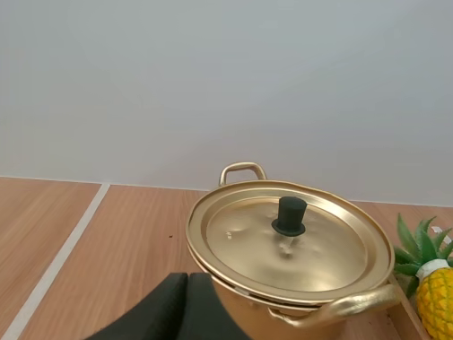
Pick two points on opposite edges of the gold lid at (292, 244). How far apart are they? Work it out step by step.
Real size ≈ 16.5 cm
Endpoints: (194, 206), (384, 280)
Size in the image = √((384 - 194)² + (280 - 206)²) = 204 px
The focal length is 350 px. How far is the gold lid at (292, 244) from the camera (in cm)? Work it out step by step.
Distance from the camera = focal length × real size / size in the image = 350 × 16.5 / 204 = 28.3 cm
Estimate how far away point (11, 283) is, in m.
0.316
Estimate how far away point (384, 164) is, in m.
0.483
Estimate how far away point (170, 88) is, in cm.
43.0
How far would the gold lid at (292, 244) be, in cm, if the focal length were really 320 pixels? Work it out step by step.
Distance from the camera = focal length × real size / size in the image = 320 × 16.5 / 204 = 25.9 cm
